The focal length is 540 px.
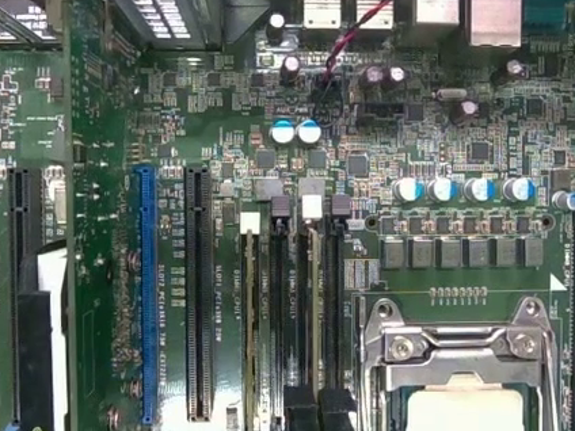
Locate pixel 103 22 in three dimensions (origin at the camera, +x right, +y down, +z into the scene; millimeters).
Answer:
(-49, -52, 141)

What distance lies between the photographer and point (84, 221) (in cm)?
13.0

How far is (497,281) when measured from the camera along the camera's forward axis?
0.202m

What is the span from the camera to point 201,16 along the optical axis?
0.160m

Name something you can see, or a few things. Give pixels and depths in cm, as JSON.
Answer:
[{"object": "processor socket", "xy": [460, 361], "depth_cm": 19.7}]

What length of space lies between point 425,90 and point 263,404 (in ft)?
0.426

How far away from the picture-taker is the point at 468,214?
0.200m

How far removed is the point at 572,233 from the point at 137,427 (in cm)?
17.1

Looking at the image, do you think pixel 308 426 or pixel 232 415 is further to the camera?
pixel 232 415

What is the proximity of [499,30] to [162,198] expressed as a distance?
12.7 cm

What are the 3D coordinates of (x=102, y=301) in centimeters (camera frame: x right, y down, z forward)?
(-5.0, 2.3, 14.3)

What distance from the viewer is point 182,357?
0.197 metres

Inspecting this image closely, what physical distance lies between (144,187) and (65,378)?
0.077 m

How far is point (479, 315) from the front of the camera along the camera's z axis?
7.93 inches

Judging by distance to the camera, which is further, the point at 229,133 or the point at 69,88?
the point at 229,133

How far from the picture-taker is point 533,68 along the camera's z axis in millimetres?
200

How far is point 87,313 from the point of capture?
0.132m

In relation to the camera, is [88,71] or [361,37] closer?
[88,71]
